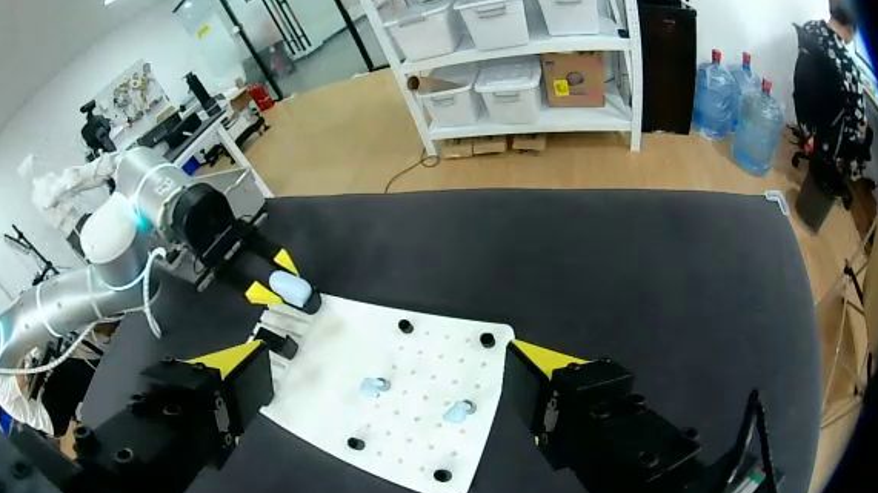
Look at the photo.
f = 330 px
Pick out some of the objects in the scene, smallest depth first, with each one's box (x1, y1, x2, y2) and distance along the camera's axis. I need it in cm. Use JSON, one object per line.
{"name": "white metal shelf", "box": [400, 17, 630, 74], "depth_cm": 95.9}
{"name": "white metal shelf", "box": [429, 95, 632, 141], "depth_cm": 124.5}
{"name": "cardboard box", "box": [541, 52, 604, 108], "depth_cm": 126.9}
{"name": "white plastic storage bin", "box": [475, 57, 541, 124], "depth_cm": 131.7}
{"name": "cardboard box", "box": [512, 134, 547, 152], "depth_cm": 150.8}
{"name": "white plastic storage bin", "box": [418, 63, 484, 127], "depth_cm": 154.3}
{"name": "cardboard box", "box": [472, 135, 507, 155], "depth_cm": 163.0}
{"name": "cardboard box", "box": [440, 138, 474, 160], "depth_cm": 175.1}

